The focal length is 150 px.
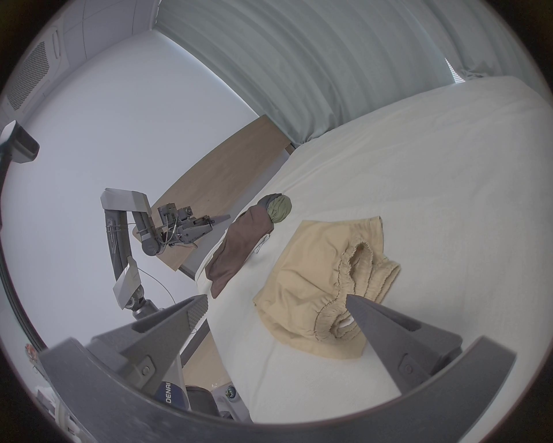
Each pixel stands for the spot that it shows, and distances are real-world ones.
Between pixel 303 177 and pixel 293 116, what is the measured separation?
0.875 metres

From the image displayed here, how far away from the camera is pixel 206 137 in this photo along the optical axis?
1039 millimetres

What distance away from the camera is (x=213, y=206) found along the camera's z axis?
1004 mm

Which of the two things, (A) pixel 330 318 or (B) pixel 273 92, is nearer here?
(A) pixel 330 318

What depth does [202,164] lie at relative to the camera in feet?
3.224

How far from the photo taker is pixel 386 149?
38.7cm

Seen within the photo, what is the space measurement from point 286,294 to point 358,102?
1273 millimetres

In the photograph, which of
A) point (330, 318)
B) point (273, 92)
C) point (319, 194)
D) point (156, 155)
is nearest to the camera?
point (330, 318)

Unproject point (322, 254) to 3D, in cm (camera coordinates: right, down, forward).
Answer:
(9.4, 6.5, 28.6)

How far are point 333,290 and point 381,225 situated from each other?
149 mm

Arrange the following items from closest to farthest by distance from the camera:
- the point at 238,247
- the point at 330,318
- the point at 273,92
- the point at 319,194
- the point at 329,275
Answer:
the point at 330,318, the point at 329,275, the point at 319,194, the point at 238,247, the point at 273,92

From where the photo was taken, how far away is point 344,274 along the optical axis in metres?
0.200

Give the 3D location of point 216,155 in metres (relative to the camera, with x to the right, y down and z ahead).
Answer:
(-0.452, -0.510, 1.037)

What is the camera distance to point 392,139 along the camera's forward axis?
0.399m

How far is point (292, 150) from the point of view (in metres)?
1.410

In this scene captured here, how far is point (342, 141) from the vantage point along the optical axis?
0.720 metres

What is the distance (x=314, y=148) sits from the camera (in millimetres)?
955

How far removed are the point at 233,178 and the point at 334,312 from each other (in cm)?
110.0

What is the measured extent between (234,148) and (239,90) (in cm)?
66.4

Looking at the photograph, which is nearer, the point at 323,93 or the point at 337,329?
the point at 337,329

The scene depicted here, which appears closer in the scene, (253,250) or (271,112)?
(253,250)

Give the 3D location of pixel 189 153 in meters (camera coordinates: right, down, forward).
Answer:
(-0.650, -0.515, 0.972)

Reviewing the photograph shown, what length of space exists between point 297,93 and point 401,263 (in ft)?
4.473
